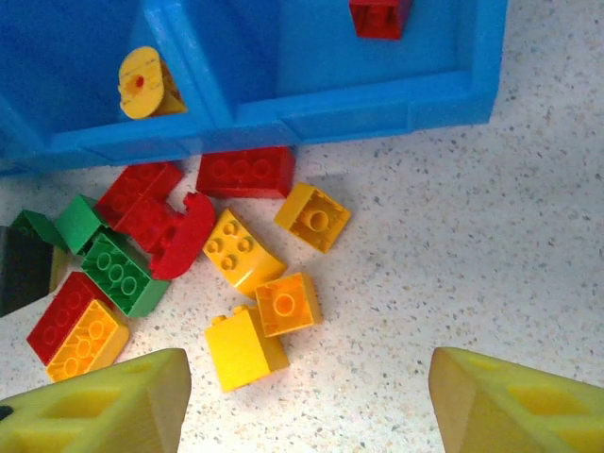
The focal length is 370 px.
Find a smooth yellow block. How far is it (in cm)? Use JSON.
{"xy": [243, 347], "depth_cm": 21.0}
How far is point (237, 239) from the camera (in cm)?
24.1
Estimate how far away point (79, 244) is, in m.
0.269
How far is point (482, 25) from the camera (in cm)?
15.9
